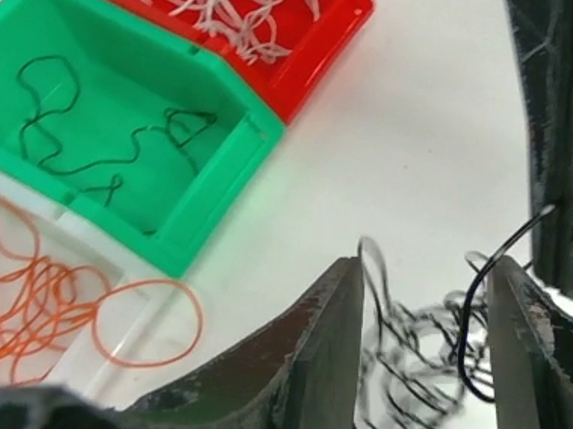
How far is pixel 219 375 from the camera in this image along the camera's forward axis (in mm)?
87

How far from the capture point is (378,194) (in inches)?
17.47

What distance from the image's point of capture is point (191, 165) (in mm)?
463

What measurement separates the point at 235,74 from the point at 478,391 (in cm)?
24.3

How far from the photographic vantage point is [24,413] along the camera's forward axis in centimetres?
3.7

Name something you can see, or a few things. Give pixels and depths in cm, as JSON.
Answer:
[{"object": "green plastic bin", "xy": [210, 206], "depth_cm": 41.8}]

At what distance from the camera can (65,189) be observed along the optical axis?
0.384 m

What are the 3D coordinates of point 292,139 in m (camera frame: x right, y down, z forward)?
(0.006, -0.053, 0.467)

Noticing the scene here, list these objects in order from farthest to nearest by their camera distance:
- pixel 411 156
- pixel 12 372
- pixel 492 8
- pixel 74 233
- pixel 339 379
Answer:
pixel 492 8 → pixel 411 156 → pixel 12 372 → pixel 74 233 → pixel 339 379

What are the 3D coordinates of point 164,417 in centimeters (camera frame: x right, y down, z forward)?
(-1.2, 2.0, 7.0)

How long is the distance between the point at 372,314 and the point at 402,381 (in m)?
0.045

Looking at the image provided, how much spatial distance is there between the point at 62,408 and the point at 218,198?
0.384m

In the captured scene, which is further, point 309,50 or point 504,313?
point 309,50

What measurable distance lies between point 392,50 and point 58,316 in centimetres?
28.6

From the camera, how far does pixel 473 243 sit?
421 millimetres

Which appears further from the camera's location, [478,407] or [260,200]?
[260,200]

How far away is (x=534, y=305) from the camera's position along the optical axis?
103 millimetres

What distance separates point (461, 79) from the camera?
0.471 metres
